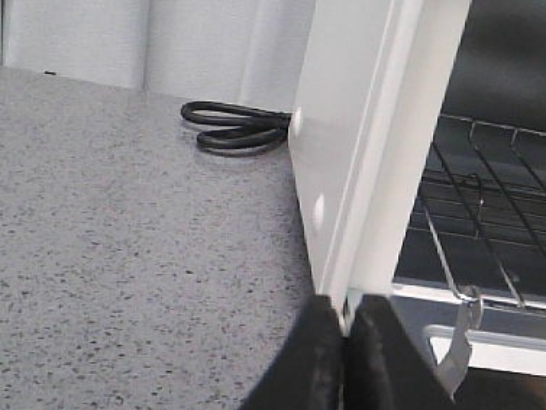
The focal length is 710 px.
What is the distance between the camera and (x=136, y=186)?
0.434 m

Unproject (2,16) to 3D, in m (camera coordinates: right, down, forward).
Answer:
(-0.211, -0.148, 0.579)

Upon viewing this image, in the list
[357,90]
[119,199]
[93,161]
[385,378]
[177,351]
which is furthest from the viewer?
[93,161]

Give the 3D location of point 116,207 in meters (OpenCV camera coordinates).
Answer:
(-0.085, 0.001, 0.405)

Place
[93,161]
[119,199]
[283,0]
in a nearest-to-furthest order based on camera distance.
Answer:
[119,199] → [93,161] → [283,0]

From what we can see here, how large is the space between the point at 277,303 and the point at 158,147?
0.621ft

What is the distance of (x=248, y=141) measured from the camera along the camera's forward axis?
20.07 inches

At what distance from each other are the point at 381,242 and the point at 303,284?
0.100 metres

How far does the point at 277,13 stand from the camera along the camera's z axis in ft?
1.849

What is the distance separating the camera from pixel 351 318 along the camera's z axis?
10.2cm

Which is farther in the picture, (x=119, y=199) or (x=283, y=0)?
(x=283, y=0)

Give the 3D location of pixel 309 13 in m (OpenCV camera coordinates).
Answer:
(0.029, -0.153, 0.564)

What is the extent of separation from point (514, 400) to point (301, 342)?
23.8 cm

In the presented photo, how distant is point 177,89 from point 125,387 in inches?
14.85

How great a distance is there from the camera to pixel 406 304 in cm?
28.2

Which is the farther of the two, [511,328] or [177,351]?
[177,351]

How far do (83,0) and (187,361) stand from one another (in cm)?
36.5

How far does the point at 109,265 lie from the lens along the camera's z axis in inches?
13.85

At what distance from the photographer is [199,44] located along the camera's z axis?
60.0cm

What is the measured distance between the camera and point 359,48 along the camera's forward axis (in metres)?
0.277

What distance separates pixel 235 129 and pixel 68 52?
0.524 feet

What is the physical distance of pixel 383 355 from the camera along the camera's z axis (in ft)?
0.298

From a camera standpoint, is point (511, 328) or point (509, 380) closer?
point (511, 328)
